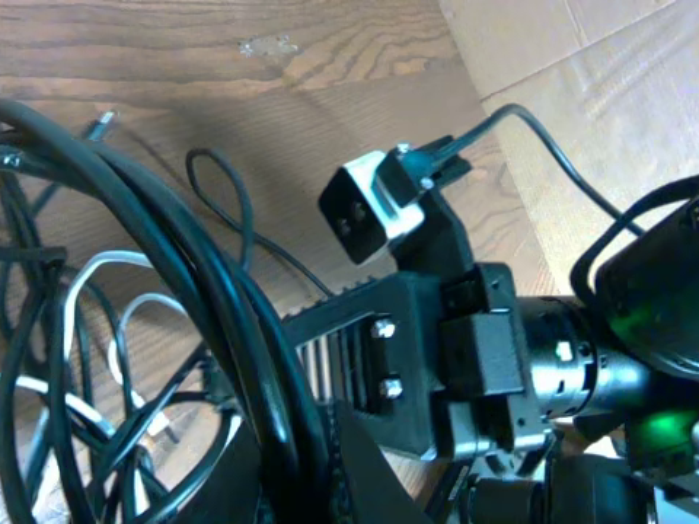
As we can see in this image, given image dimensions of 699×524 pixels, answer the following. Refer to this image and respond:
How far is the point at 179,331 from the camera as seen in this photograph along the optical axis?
0.284 meters

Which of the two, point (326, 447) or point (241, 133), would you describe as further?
point (241, 133)

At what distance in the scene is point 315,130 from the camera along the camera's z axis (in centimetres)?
45.3

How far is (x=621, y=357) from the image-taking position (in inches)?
7.82

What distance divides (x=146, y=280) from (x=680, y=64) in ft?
2.649

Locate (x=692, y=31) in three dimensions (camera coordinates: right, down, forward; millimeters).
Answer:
(482, -326, 706)

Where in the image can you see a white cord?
[77, 277]

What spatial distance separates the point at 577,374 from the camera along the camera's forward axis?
190 millimetres

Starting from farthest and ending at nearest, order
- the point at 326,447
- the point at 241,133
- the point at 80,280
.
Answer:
1. the point at 241,133
2. the point at 80,280
3. the point at 326,447

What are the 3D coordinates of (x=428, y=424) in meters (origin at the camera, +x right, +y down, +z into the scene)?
(0.025, 0.051, 0.151)

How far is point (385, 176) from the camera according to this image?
0.203 metres

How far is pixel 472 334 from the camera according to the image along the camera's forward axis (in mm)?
155

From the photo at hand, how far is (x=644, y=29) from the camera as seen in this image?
0.729 meters

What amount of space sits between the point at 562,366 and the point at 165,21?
35.1 centimetres

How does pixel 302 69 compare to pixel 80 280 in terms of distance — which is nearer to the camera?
pixel 80 280

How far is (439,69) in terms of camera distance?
757 mm

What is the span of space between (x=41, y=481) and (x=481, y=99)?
856mm

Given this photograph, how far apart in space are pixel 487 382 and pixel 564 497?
27.6cm
